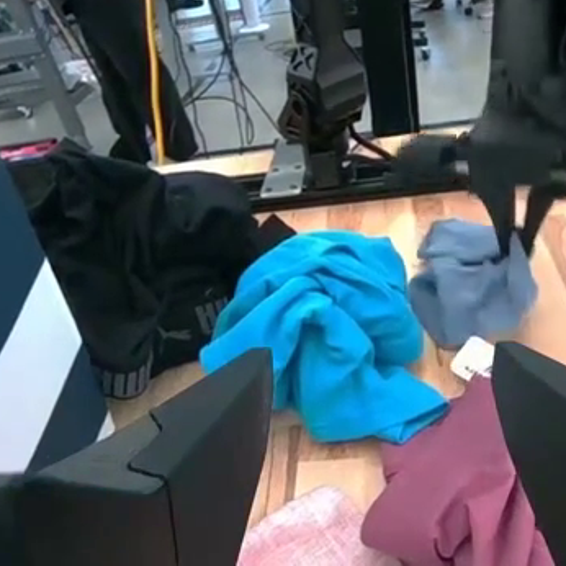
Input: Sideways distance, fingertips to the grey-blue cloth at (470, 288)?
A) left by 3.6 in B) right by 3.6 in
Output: B) right by 3.6 in
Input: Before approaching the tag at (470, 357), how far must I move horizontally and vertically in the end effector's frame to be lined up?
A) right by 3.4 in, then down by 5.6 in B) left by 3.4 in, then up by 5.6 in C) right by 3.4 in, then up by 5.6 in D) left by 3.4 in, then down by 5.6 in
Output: A) right by 3.4 in, then down by 5.6 in
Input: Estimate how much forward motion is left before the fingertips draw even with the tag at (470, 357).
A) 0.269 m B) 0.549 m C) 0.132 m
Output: A) 0.269 m
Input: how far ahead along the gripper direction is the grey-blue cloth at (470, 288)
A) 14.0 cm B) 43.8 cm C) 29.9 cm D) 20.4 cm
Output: C) 29.9 cm
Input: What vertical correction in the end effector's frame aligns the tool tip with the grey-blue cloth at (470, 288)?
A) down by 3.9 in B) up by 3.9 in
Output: A) down by 3.9 in
